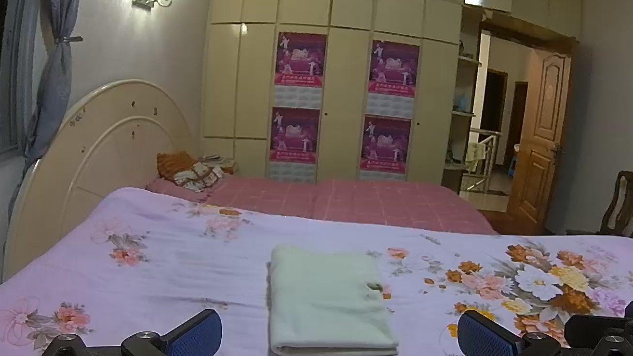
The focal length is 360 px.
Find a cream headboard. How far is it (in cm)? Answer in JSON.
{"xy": [100, 154], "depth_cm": 134.1}
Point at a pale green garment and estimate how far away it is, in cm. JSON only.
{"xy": [329, 304], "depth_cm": 56.6}
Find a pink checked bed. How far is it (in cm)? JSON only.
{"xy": [365, 198], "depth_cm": 213.2}
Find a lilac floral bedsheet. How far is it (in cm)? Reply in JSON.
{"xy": [148, 260], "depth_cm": 64.1}
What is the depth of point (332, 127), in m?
2.872
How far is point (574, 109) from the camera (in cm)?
279.9
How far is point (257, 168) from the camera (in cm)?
295.6
